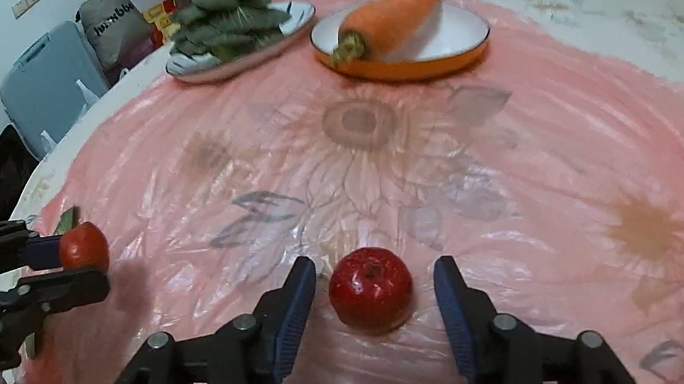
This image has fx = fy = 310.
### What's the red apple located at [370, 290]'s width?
3.2 cm

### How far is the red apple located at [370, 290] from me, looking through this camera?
10.6 cm

